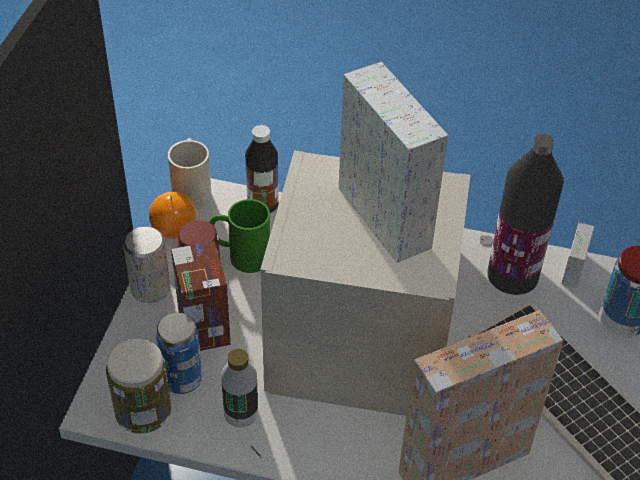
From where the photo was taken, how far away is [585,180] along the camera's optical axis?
3254 mm

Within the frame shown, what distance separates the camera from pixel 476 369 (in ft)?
4.65

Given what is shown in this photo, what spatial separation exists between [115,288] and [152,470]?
0.59 metres

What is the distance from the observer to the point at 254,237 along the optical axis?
1824 mm

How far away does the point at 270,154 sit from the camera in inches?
74.37

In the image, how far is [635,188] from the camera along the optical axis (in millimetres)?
3236

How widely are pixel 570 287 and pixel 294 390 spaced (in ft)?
1.70

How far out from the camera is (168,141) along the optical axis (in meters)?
3.33

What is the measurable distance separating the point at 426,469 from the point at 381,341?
0.616ft

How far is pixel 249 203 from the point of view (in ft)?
6.09

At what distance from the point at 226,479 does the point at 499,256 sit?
1042 mm

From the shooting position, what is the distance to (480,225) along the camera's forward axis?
10.246ft

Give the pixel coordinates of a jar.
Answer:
(138, 386)

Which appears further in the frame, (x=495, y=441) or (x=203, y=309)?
(x=203, y=309)

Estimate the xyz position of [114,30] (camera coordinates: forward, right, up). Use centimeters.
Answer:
(368.5, -68.2, 69.5)

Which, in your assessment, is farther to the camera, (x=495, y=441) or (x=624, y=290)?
(x=624, y=290)

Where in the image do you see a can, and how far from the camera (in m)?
(147, 264), 1.764 m

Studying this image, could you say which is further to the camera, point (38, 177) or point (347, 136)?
point (38, 177)

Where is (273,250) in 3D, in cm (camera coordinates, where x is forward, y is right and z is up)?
(153.6, -6.4, -1.5)
